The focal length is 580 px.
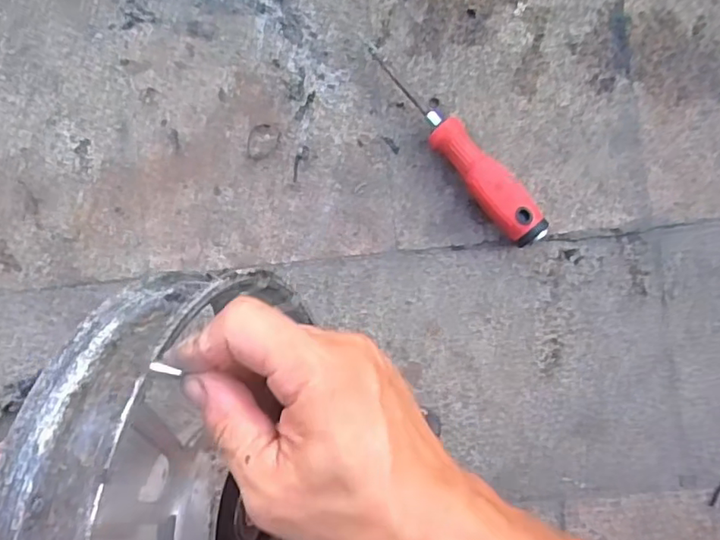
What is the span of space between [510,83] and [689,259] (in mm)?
194

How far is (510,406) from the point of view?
1.479 ft

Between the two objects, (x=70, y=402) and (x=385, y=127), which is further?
(x=385, y=127)

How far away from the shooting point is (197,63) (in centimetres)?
47.0

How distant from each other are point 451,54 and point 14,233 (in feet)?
1.256

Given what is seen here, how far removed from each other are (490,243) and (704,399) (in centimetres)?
20.1

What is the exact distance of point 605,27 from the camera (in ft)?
1.485

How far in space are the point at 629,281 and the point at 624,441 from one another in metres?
0.124

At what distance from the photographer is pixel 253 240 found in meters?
0.465

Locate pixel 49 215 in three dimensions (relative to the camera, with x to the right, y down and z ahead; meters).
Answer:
(-0.253, -0.044, 0.472)

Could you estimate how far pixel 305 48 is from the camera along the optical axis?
0.466 m

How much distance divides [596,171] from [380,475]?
13.39 inches

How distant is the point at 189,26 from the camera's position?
0.470 metres

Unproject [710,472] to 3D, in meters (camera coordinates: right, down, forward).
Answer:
(0.267, 0.154, 0.438)

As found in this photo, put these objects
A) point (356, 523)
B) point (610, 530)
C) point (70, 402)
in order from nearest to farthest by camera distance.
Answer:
point (356, 523) < point (70, 402) < point (610, 530)

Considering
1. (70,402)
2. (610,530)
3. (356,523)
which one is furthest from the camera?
(610,530)

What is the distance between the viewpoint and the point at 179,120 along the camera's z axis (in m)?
0.470

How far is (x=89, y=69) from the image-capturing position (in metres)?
0.473

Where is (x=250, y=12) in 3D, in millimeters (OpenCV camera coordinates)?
(-88, -208, 468)

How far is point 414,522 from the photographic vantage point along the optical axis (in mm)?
204

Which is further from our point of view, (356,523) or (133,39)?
(133,39)

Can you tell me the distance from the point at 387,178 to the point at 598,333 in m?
0.205

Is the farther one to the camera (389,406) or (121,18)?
(121,18)
